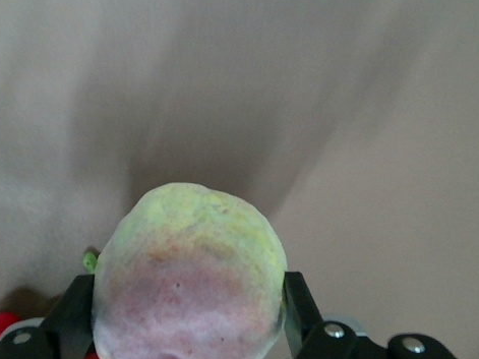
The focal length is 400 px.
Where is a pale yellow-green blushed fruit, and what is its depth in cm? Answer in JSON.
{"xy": [188, 306], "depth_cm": 12.8}
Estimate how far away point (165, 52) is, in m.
0.17
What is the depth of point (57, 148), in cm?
17.3
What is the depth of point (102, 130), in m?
0.17
